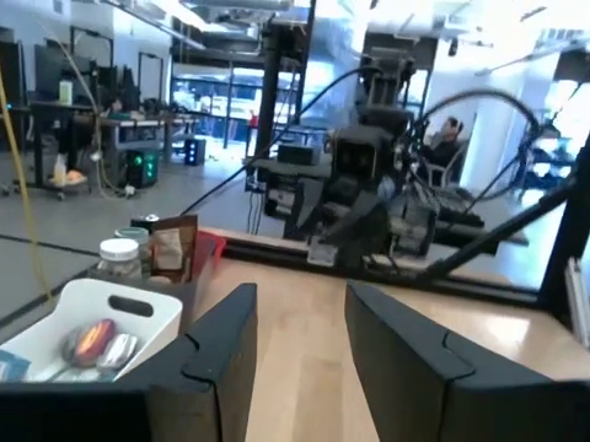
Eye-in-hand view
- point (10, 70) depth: 3622 mm
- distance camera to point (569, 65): 4262 mm
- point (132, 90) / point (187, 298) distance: 4666 mm
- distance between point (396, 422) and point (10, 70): 4747 mm
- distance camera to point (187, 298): 483 mm
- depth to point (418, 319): 82 mm
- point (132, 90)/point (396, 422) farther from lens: Point (132, 90)
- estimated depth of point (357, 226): 388 mm
